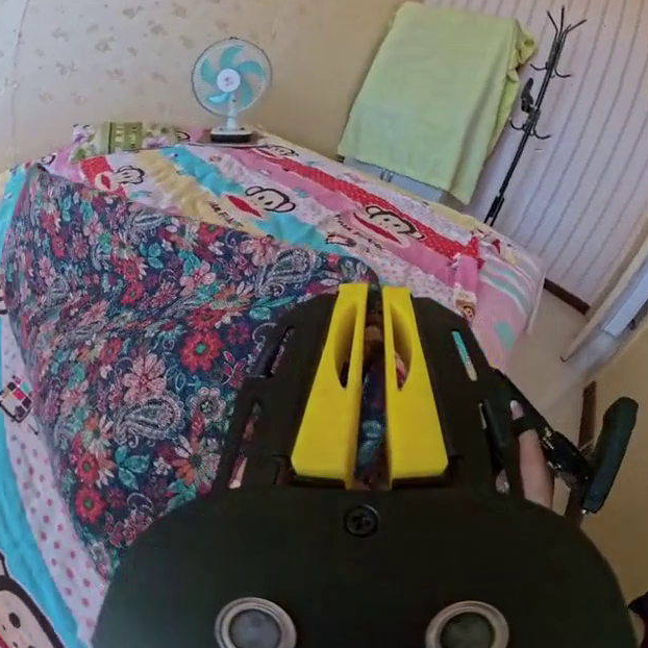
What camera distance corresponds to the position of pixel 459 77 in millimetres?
1285

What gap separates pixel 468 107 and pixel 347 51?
36.15 inches

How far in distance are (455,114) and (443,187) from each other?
1.633 feet

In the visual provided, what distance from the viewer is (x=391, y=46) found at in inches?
56.40

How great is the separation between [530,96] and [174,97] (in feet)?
6.828

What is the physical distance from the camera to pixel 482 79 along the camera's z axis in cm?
121.2

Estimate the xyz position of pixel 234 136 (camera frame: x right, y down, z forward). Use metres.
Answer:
(-0.459, -0.866, 1.207)

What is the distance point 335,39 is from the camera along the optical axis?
1332mm

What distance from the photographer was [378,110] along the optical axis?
1697mm

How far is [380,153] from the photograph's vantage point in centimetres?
186.3

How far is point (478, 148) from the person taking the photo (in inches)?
59.84

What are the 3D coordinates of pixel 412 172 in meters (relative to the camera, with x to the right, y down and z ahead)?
(0.582, -1.043, 1.785)

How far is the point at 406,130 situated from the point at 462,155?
418 mm

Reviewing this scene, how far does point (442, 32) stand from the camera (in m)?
1.203

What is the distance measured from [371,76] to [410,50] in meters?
0.345

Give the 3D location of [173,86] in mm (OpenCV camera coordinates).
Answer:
(-794, -1097, 1049)

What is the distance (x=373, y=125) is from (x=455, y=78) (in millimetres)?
673

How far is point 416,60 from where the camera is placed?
1388 mm
